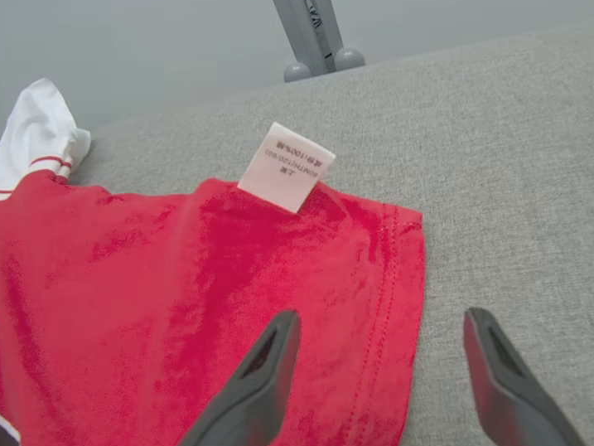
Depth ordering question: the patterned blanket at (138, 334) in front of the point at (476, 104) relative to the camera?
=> I don't see the patterned blanket anywhere in the frame.
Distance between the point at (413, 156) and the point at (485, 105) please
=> 5.5 centimeters
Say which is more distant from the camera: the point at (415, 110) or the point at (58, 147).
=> The point at (58, 147)
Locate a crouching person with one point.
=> I can't spot any crouching person.
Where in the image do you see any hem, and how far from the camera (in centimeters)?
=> (393, 303), 14.5 centimeters
